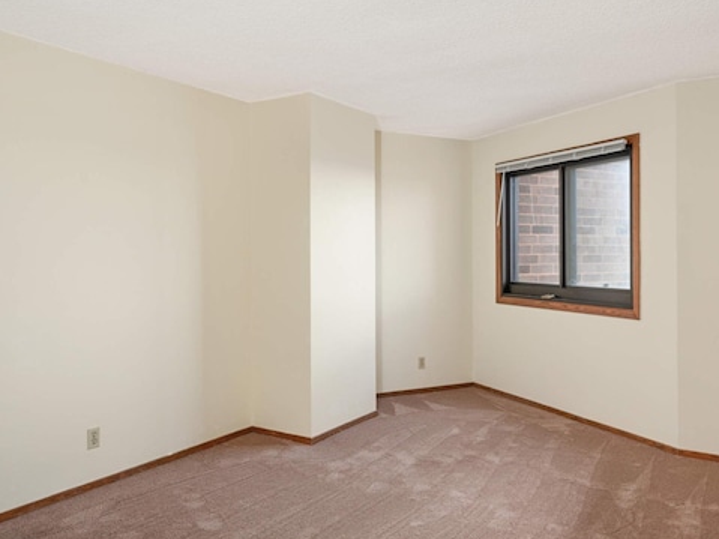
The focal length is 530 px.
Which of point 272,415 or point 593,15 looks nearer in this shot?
point 593,15

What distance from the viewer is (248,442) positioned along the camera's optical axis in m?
3.61

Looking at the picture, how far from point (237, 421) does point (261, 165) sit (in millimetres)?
1769

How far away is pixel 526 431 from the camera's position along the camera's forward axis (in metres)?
3.63

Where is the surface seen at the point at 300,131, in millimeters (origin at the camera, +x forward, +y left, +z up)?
(3515, 383, 919)

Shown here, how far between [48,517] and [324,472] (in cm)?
135

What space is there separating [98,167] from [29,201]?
15.6 inches

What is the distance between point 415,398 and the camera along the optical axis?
14.8 feet

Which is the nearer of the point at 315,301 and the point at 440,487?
the point at 440,487

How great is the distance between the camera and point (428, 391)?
4.70 meters

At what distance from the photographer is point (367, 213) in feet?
12.9

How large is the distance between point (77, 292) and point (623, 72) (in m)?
3.24

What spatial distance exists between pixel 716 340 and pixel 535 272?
5.31 feet

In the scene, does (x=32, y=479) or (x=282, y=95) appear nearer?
(x=32, y=479)

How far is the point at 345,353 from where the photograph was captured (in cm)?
380

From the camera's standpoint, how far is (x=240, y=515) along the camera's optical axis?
2622 millimetres

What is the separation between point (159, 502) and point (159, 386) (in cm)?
72

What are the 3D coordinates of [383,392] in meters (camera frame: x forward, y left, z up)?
(4.57, -0.21, -1.05)

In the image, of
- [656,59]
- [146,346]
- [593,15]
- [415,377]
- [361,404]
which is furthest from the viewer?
[415,377]

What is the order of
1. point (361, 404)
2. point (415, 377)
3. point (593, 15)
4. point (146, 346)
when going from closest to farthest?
point (593, 15), point (146, 346), point (361, 404), point (415, 377)

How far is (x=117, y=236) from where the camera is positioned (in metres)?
3.06

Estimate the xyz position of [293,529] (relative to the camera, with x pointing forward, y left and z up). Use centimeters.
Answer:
(248, 30, -118)

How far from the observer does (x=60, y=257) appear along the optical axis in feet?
9.25
